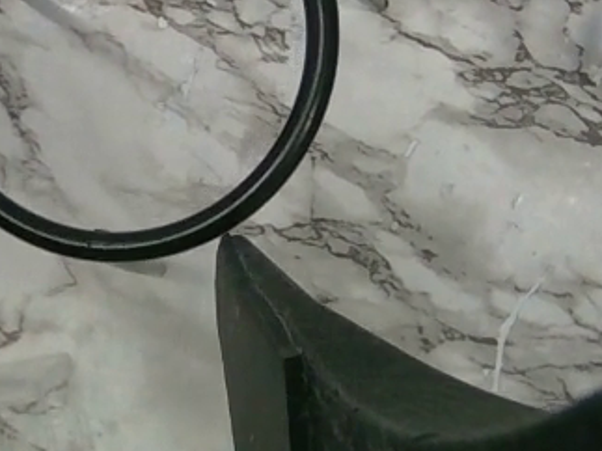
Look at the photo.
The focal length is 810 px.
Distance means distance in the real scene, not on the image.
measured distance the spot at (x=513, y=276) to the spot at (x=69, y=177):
6 in
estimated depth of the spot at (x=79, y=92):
10 in
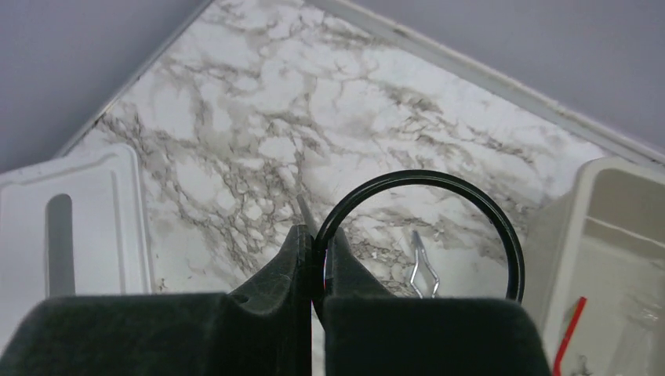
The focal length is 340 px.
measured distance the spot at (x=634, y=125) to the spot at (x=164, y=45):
29 in
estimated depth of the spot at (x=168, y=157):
19 in
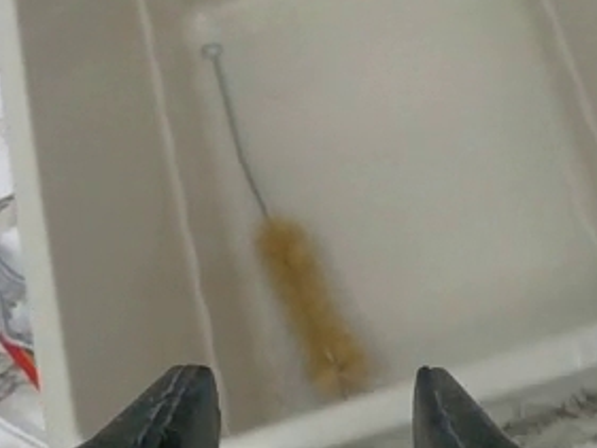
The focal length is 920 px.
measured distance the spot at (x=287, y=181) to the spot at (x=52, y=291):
7 in
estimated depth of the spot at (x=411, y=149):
17 in
